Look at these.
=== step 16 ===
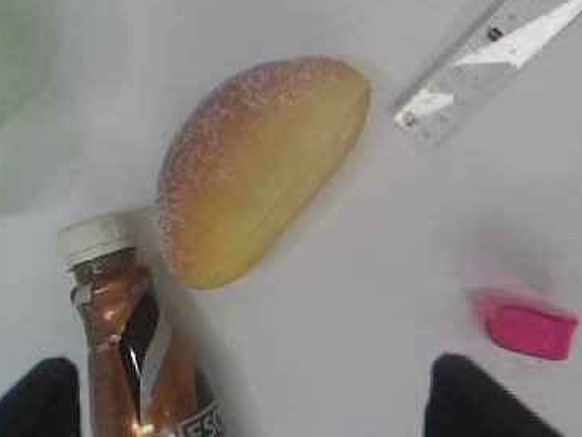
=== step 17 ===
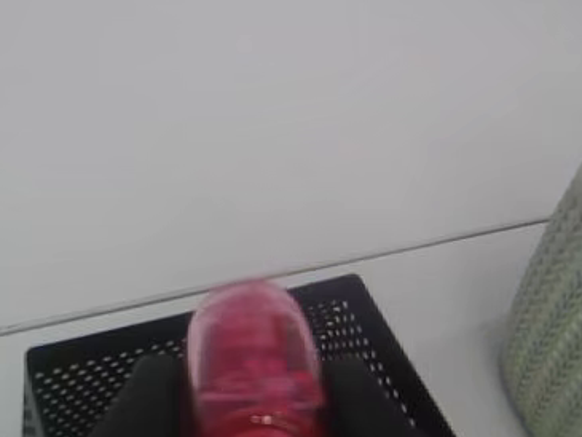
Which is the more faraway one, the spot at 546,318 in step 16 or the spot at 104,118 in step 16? The spot at 104,118 in step 16
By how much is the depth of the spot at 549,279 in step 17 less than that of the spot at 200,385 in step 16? 88 millimetres
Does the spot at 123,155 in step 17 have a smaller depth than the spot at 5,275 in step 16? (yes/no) Yes
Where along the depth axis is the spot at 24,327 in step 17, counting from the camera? Around 264 millimetres
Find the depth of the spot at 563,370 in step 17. Around 257 millimetres
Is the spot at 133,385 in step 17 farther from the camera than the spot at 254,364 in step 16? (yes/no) No
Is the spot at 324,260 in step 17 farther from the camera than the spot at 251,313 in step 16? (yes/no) No
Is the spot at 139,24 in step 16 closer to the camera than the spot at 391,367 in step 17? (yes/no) No
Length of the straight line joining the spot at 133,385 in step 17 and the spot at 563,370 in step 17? Around 187 millimetres
